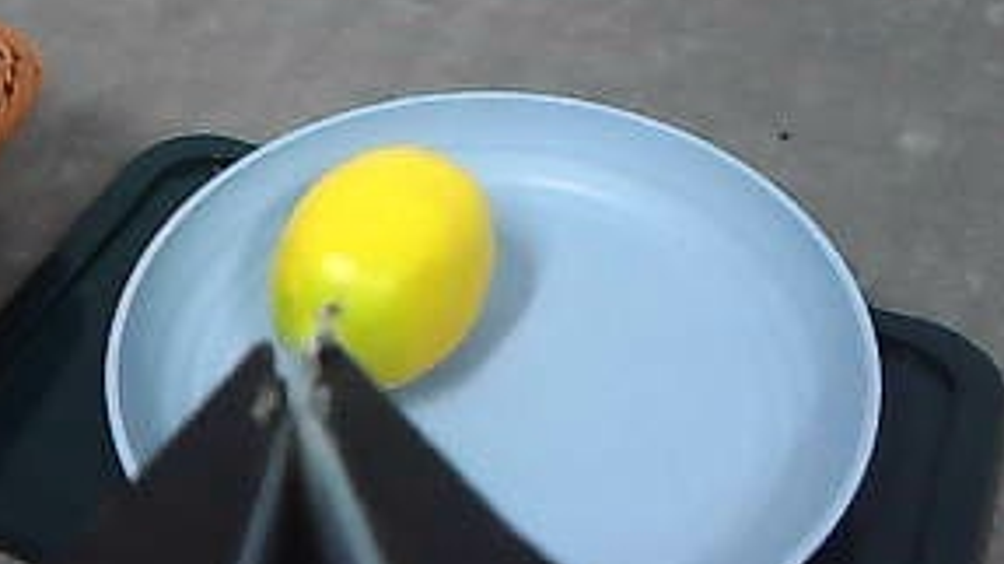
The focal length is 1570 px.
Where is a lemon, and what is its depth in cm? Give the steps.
Position in the image: (386, 243)
Endpoints: (292, 218), (485, 300)
Apparent span = √((485 − 292)² + (300 − 218)²) = 210 px
Real span ≈ 5.7 cm
Distance = focal length × real span ÷ apparent span = 1570 × 5.7 ÷ 210 = 42.6 cm
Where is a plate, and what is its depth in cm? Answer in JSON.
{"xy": [659, 397], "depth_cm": 42.1}
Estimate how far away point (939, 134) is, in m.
0.513
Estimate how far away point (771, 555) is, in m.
0.362
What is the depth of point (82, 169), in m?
0.531
